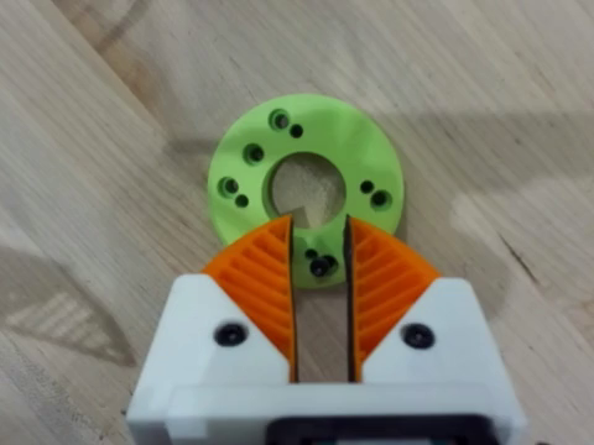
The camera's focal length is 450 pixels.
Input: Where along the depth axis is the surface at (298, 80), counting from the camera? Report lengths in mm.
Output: 214
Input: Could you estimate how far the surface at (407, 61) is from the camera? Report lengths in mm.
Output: 208
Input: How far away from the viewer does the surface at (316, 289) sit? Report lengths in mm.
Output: 228
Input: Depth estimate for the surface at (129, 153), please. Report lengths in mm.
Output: 226
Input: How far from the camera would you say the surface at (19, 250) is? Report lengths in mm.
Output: 238
